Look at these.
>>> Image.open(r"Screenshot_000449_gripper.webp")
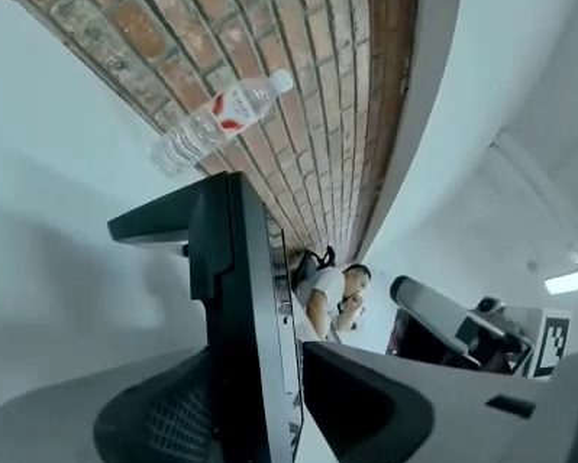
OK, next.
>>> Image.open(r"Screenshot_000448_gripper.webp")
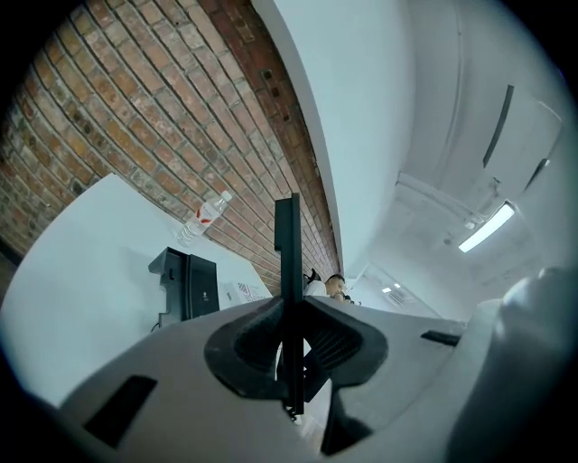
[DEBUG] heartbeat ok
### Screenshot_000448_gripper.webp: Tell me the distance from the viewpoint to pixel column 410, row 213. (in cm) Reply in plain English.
Pixel column 410, row 213 sits 213.0 cm from the camera.

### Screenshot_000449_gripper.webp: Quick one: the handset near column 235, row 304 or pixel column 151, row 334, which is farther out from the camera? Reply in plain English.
Between the handset near column 235, row 304 and pixel column 151, row 334, the one that lies farther from the camera is pixel column 151, row 334.

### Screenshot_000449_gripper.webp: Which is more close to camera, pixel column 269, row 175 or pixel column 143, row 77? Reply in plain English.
Looking at pixel column 269, row 175 and pixel column 143, row 77, the camera sits closer to pixel column 143, row 77.

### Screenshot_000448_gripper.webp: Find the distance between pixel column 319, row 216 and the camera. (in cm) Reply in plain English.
The distance from the camera to pixel column 319, row 216 is 109.5 cm.

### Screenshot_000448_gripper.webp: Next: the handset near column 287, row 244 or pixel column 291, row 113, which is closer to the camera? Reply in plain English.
Between the handset near column 287, row 244 and pixel column 291, row 113, the lens is nearest to the handset near column 287, row 244.

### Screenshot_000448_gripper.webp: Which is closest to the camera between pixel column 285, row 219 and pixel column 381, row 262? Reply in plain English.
Between pixel column 381, row 262 and pixel column 285, row 219, the nearer to the camera turns out to be pixel column 285, row 219.

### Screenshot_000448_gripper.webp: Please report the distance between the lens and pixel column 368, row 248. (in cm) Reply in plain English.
The camera sees pixel column 368, row 248 at a depth of 295.9 cm.

